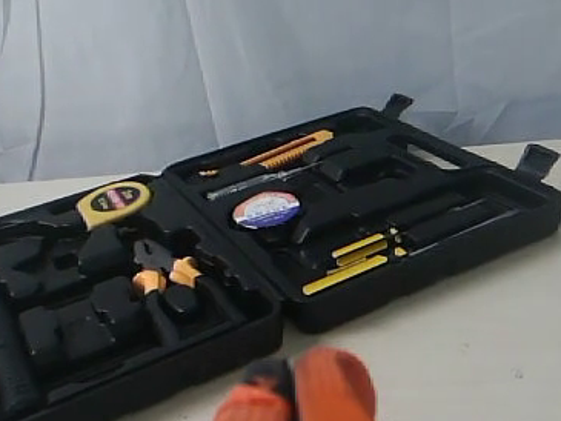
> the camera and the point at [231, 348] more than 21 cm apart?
yes
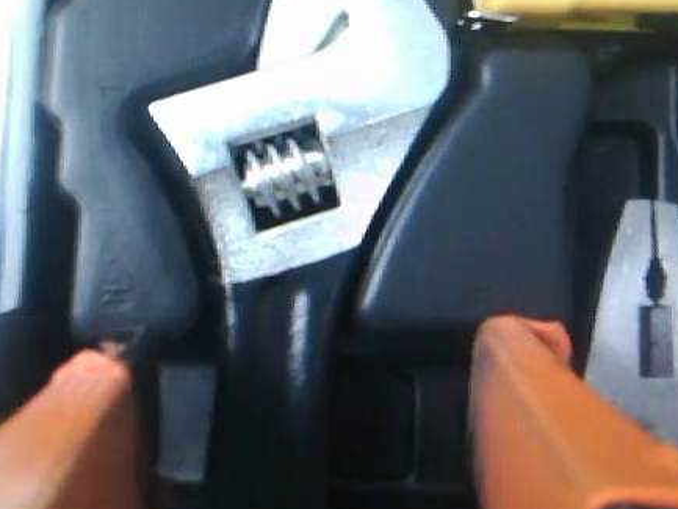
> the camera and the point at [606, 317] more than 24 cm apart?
no
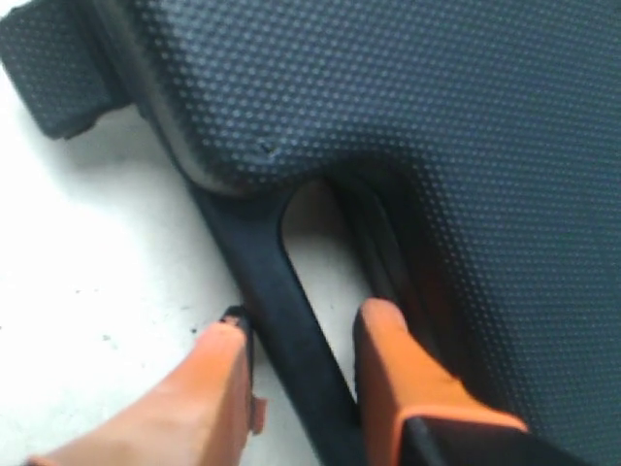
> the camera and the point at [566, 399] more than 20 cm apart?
no
